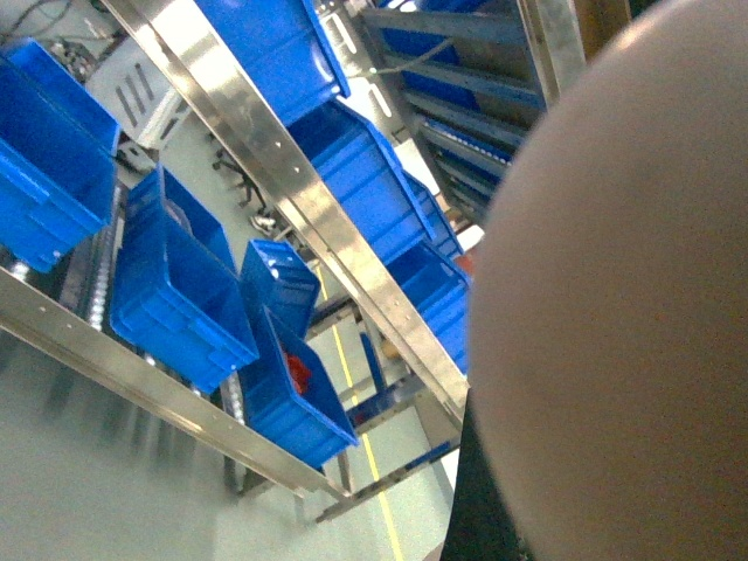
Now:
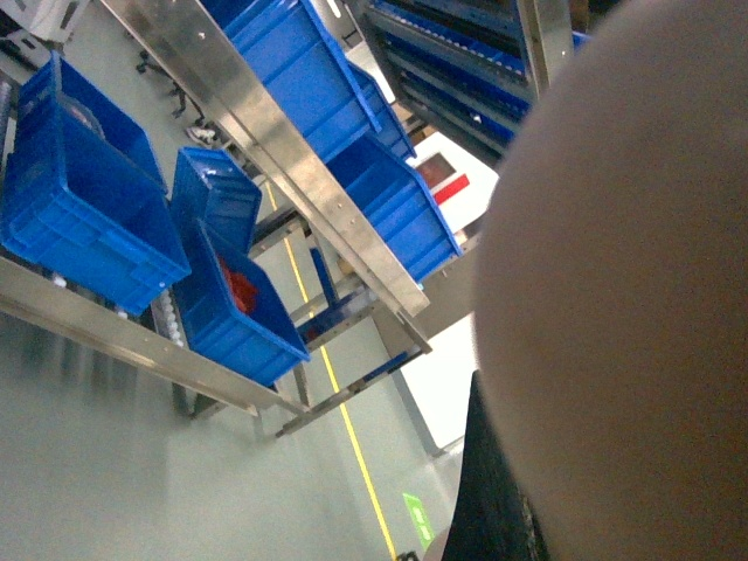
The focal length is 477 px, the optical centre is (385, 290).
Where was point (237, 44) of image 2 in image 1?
[318, 170]
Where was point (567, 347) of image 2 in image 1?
on the gripper
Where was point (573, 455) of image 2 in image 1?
on the gripper
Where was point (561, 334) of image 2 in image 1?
on the gripper
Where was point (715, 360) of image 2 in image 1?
on the gripper
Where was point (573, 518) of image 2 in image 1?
on the gripper
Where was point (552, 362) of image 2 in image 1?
on the gripper
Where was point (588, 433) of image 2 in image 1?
on the gripper
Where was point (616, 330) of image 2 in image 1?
on the gripper
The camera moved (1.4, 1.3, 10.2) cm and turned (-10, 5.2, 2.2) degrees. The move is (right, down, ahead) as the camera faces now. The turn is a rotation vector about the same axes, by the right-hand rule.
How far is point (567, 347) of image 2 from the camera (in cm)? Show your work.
Same point in image 1: it moves with the camera, so can't triangulate
Depth ≈ 5.7 cm
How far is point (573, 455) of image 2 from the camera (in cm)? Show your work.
Same point in image 1: it moves with the camera, so can't triangulate
Depth ≈ 5.8 cm
